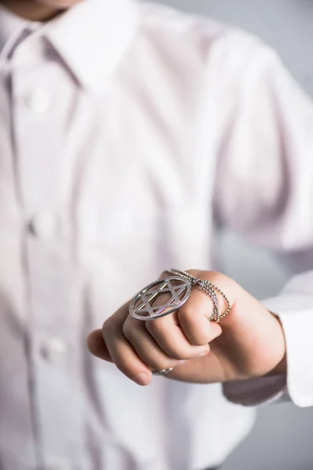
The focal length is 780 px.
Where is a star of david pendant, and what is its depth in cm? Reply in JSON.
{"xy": [154, 292], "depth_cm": 40.8}
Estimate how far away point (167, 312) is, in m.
0.387
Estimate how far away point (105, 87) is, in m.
0.519
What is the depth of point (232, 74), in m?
0.508
